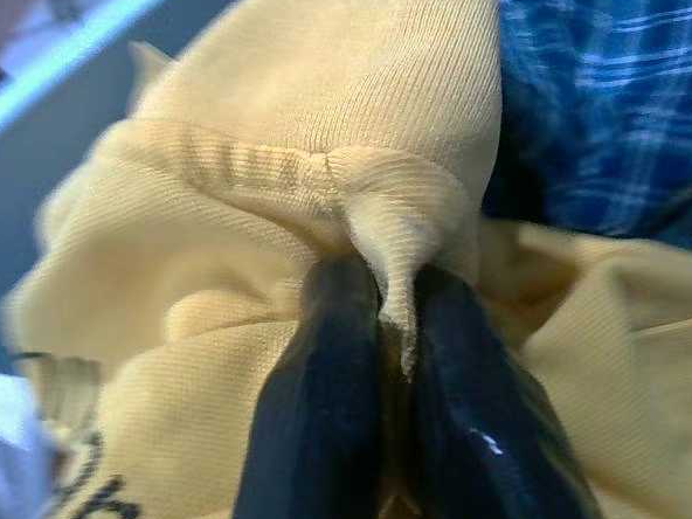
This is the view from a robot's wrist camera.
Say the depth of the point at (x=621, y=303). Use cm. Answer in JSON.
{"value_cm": 9.6}
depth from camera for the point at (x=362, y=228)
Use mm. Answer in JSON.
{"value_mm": 82}
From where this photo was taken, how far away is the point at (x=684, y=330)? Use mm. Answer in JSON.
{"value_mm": 95}
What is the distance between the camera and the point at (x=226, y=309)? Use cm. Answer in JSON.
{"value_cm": 10.3}
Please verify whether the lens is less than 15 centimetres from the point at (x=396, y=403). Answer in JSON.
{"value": true}
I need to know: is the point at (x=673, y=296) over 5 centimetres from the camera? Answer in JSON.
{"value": true}
